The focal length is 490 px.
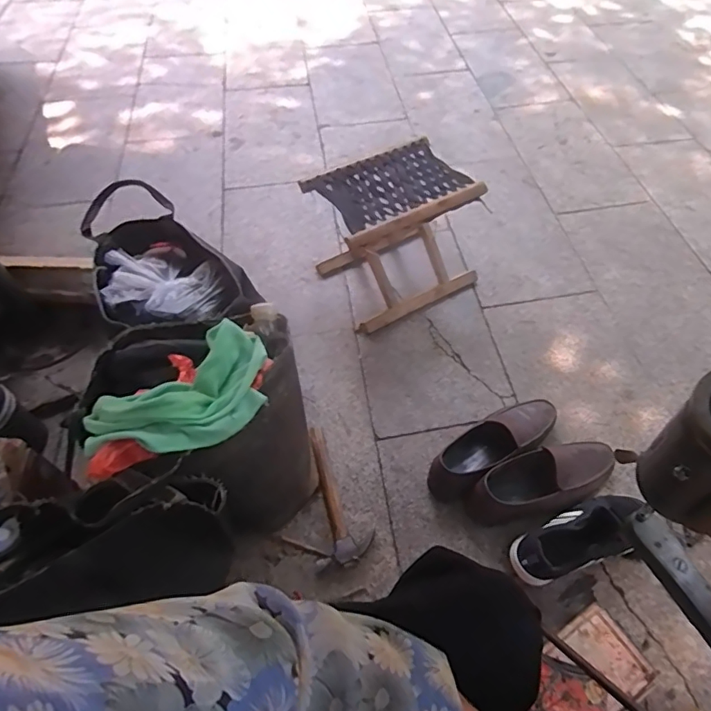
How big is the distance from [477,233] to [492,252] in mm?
81

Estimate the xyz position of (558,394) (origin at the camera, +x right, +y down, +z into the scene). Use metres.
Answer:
(0.415, 0.080, 0.952)

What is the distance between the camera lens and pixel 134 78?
77.73 inches

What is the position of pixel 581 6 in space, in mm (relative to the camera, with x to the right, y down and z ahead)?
(920, -1398, 2005)

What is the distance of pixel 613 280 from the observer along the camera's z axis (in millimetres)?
1133

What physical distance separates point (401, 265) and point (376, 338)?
272mm

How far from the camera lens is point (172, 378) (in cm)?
76.6

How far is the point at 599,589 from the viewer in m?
0.71

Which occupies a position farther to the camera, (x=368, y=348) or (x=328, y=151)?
(x=328, y=151)

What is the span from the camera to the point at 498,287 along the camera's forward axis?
1.14m

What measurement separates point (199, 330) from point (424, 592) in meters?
0.59

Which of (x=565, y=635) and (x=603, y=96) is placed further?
(x=603, y=96)

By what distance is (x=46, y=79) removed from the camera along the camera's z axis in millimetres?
2019

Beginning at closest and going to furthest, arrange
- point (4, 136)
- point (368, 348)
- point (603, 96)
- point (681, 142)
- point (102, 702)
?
point (102, 702)
point (368, 348)
point (681, 142)
point (603, 96)
point (4, 136)

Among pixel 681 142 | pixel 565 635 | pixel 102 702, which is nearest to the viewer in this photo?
pixel 102 702

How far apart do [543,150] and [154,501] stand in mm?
1405

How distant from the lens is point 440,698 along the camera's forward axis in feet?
0.94

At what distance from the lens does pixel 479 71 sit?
1.79 metres

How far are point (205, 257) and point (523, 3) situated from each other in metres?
1.94

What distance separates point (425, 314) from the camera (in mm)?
1112

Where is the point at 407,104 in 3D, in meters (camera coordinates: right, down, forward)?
(0.182, -0.811, 1.673)

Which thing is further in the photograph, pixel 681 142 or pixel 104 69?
pixel 104 69

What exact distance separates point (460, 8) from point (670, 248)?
1.50 m
